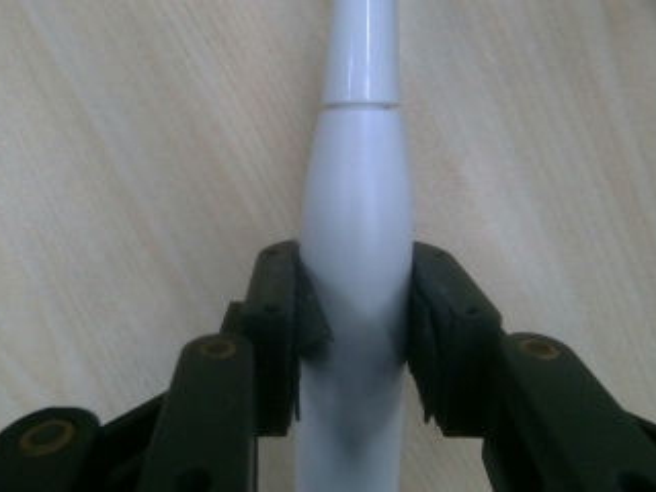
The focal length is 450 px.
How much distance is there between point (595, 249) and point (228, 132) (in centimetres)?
11.1

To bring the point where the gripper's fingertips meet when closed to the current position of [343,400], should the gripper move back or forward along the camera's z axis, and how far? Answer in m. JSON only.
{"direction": "back", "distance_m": 0.025}

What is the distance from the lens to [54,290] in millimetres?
125

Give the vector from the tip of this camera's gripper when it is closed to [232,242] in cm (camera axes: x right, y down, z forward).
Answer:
(-3.1, -0.9, 1.4)

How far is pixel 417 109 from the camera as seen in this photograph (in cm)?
12.4

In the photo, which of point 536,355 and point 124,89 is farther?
point 124,89

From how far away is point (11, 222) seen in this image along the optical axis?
12.2 centimetres

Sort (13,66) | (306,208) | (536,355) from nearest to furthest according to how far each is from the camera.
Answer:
(536,355)
(306,208)
(13,66)

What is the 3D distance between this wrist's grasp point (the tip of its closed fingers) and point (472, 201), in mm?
46

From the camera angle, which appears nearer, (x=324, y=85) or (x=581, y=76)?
(x=324, y=85)

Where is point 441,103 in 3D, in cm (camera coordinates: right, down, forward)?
(3.1, -3.9, 12.4)

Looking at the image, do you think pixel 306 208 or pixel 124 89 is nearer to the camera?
pixel 306 208

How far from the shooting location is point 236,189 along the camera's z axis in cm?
12.4

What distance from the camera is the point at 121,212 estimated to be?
123 mm

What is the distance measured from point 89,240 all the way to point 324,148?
79 millimetres

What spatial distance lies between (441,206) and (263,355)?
0.250 ft

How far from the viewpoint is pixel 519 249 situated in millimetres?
132

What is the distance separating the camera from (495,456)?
72 mm

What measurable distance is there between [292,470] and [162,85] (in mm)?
112

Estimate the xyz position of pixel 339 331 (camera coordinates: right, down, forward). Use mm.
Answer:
(2, 17, 87)

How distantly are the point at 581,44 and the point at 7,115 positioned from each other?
15.9 cm

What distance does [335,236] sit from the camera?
3.39 inches

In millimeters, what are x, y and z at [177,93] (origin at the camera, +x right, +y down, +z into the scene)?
(-41, -42, 120)

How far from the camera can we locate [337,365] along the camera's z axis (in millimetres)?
87

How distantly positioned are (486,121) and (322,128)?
0.060 m

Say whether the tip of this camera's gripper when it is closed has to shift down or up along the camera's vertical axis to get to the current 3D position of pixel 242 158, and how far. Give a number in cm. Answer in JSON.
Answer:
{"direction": "up", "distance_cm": 3.3}

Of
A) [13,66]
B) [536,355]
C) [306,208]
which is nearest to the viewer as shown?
[536,355]
